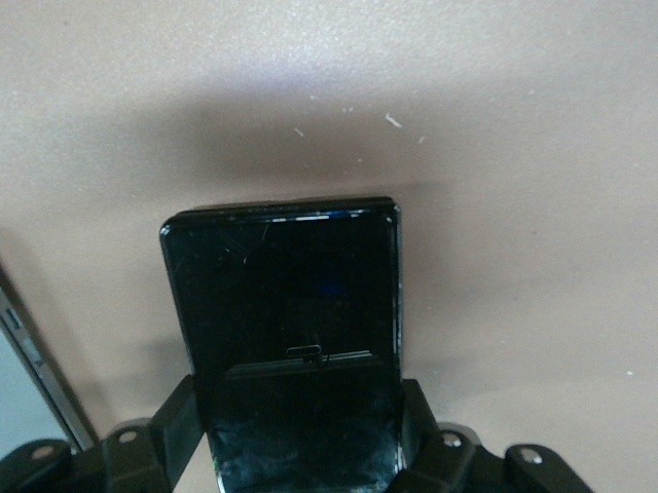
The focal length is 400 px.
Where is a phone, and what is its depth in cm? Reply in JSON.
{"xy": [286, 288], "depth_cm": 12.0}
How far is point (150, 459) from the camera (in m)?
0.101
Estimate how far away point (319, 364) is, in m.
0.128
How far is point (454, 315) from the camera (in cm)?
14.6
